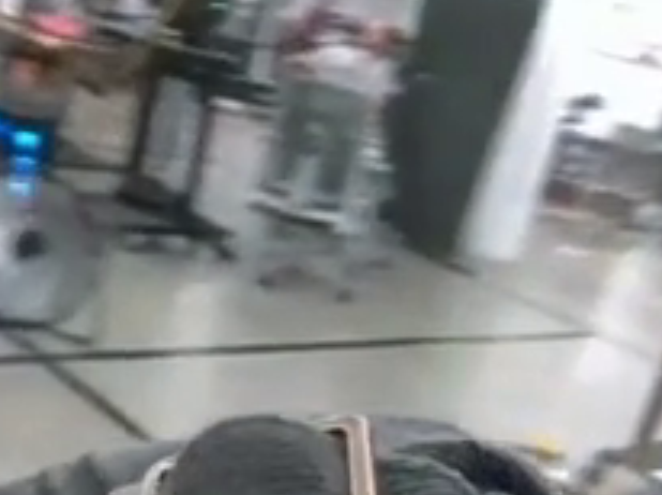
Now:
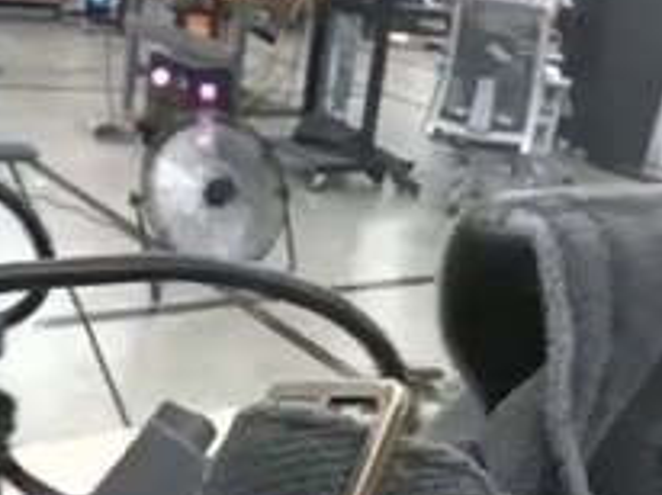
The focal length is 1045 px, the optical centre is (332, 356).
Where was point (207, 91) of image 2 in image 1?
[27, 139]
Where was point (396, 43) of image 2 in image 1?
[226, 109]
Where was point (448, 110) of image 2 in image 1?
[269, 183]
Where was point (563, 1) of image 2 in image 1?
[389, 90]
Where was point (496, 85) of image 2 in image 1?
[318, 163]
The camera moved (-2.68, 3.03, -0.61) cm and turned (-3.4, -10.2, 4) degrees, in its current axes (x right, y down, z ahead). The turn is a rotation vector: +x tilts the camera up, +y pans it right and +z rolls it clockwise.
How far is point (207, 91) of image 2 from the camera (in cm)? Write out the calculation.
In image 1: (27, 139)
Lens distortion: small
Corrected for the turn = (27, 139) rotated by (3.4, 10.2, -4) degrees = (202, 98)
Parallax in y = 98 - 91 = 7 px, too small to triangulate
Depth by eye ≈ 449.3 cm
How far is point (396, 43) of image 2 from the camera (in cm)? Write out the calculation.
In image 1: (226, 109)
Lens distortion: small
Corrected for the turn = (226, 109) rotated by (3.4, 10.2, -4) degrees = (393, 45)
Parallax in x = 393 - 396 = -3 px, too small to triangulate
Depth by eye ≈ 513.2 cm
